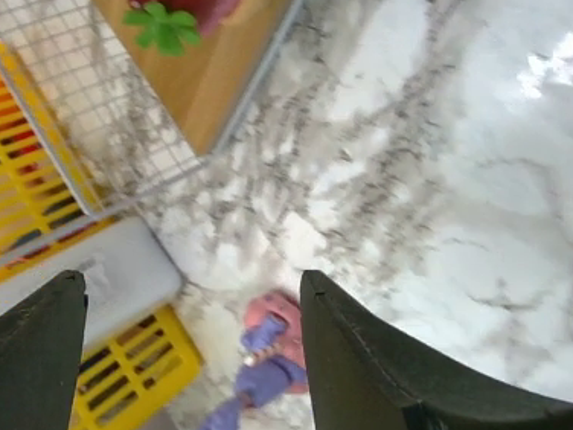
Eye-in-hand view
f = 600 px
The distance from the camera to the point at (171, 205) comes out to 43.6 cm.
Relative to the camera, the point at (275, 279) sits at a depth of 36.4 cm.
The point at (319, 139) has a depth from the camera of 27.0 cm.
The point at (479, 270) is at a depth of 23.5 cm.
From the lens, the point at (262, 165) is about 31.6 cm away.
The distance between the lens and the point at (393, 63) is 21.8 cm.
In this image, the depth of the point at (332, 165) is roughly 27.2 cm.
